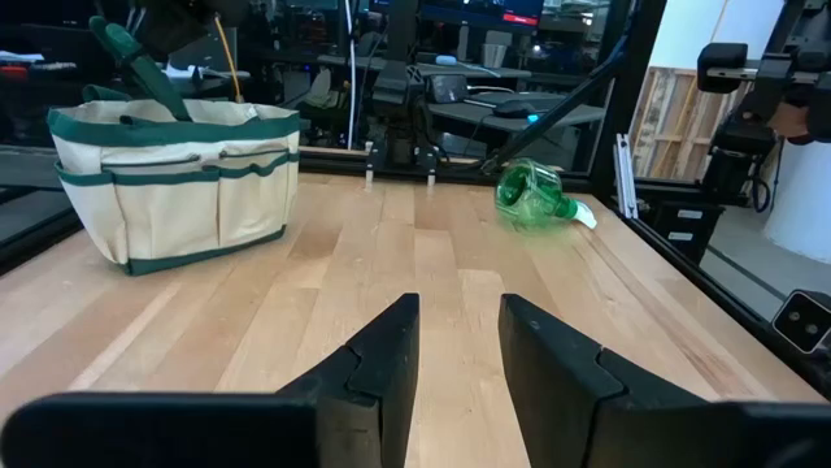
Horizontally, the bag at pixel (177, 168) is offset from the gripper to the left.
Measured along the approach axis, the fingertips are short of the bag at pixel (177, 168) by 28.6 cm.
